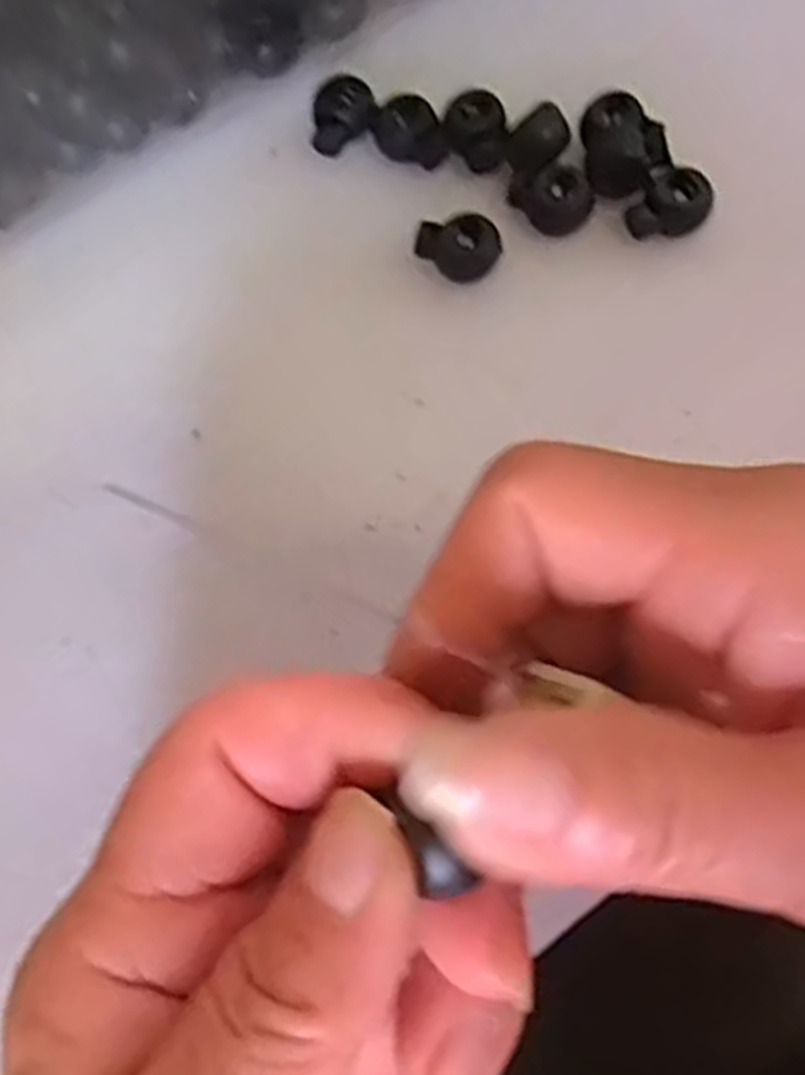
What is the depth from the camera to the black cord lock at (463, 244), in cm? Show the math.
Opposite edges: (413, 249), (503, 249)
Real size across the line of sight ≈ 2.5 cm
Size in the image = 503 − 413 = 90 px
Focal length ≈ 1030 px
Depth = focal length × real size / size in the image = 1030 × 2.5 / 90 = 28.6 cm
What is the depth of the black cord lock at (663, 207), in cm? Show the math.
Opposite edges: (625, 211), (711, 211)
Real size across the line of sight ≈ 2.4 cm
Size in the image = 711 − 625 = 86 px
Depth = focal length × real size / size in the image = 1030 × 2.4 / 86 = 28.7 cm
